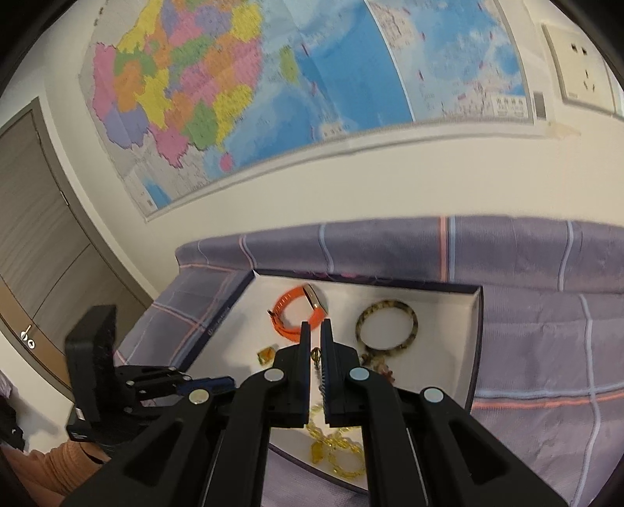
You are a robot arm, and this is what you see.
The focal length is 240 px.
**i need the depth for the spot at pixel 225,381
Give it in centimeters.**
21.0 cm

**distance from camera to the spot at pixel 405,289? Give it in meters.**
0.225 m

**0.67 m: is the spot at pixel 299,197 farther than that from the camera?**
No

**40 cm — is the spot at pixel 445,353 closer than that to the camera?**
Yes

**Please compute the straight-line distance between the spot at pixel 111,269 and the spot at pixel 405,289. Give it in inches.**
60.9 in

